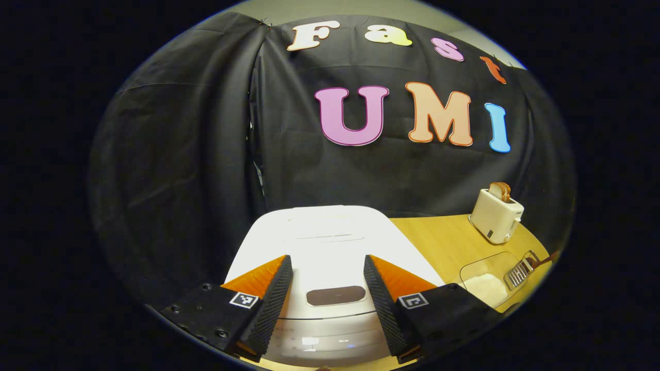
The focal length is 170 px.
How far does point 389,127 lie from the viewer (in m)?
0.576

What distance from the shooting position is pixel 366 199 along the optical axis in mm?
699

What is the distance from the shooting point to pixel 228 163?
1.760 feet

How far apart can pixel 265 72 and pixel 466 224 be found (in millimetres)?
1136

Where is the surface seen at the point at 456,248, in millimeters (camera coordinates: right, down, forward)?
(395, 215, 371)

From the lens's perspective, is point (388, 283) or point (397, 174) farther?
point (397, 174)

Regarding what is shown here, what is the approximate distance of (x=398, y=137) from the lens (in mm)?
582

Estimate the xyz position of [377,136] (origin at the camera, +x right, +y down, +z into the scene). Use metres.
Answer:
(0.187, -0.234, 0.602)

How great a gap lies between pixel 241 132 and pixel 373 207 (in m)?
0.663

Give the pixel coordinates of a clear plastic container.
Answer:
[487,273]

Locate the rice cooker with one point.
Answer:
[319,242]

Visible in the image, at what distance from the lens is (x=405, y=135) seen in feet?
1.867

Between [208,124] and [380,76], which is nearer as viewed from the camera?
[208,124]

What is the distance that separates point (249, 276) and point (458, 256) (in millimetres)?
522

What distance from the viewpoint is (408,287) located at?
8.0 cm

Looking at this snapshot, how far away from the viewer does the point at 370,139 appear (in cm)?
61.4

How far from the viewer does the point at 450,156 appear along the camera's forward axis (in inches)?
21.70

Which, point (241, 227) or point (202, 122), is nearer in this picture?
point (202, 122)

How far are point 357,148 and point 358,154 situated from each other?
0.095 ft
